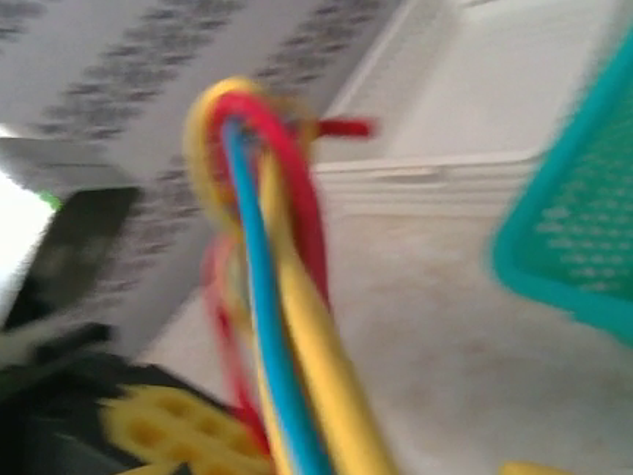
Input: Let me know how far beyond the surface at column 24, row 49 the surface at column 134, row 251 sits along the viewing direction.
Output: 103 millimetres
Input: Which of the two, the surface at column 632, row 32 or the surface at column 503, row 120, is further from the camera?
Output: the surface at column 503, row 120
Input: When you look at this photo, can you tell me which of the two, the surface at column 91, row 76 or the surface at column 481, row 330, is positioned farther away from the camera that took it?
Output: the surface at column 91, row 76
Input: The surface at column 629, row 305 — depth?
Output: 245 millimetres
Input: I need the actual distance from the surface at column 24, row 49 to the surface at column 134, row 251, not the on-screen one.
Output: 240 millimetres
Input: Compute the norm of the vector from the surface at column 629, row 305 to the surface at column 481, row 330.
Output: 171 millimetres
